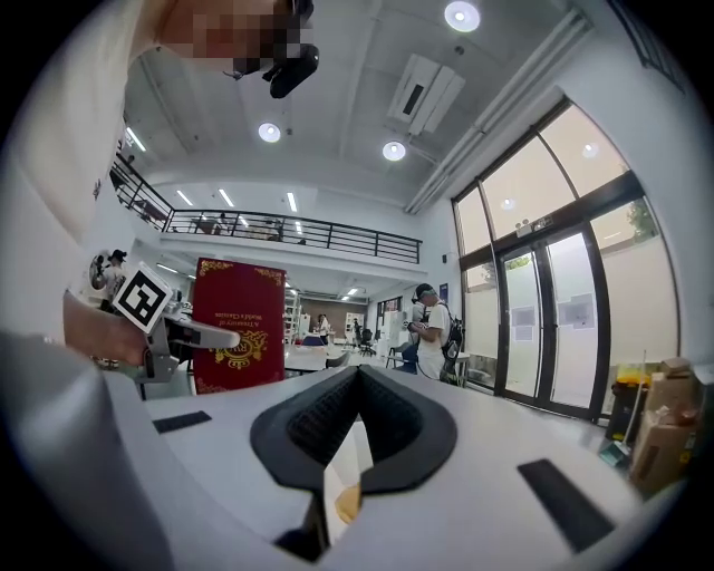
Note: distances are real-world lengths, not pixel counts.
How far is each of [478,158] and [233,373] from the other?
4.500 metres

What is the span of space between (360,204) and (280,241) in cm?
258.1

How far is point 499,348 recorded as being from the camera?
226.7cm

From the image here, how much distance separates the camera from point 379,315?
284.26 inches

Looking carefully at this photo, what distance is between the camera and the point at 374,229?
15.505 feet

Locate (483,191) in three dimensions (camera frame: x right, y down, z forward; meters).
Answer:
(2.680, -2.010, 2.916)

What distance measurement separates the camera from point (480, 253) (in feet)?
9.831

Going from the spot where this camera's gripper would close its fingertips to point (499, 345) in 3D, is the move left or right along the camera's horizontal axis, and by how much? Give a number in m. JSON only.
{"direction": "right", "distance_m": 2.350}

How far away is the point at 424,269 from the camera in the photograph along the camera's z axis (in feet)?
14.313

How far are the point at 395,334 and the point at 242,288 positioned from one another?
4.951m

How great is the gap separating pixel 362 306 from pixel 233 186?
723.6cm

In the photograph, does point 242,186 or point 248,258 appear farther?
point 242,186

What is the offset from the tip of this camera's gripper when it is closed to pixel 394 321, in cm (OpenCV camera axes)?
(104.3, 110.6, 488.6)

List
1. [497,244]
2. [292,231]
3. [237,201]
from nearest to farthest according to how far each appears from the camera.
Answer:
[497,244] → [292,231] → [237,201]

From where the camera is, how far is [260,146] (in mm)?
4062

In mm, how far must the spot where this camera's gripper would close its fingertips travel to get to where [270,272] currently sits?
252

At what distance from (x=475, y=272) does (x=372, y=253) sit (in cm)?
257.7

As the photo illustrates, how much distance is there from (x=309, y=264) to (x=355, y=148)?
11.897 feet

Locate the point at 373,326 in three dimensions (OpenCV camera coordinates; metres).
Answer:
(0.566, 1.864, 7.226)

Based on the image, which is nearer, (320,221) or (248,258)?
(248,258)

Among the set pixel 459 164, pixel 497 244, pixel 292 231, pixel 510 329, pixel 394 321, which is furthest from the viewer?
pixel 394 321

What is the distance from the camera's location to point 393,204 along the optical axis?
502.2 centimetres

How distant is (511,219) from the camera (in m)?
2.306

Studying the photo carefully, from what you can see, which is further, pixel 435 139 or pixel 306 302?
pixel 306 302

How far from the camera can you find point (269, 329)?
27.9 cm

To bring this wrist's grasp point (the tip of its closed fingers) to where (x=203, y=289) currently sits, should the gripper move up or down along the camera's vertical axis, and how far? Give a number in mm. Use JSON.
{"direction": "up", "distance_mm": 44}

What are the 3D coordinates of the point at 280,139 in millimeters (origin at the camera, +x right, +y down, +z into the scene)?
(-2397, -4332, 3888)
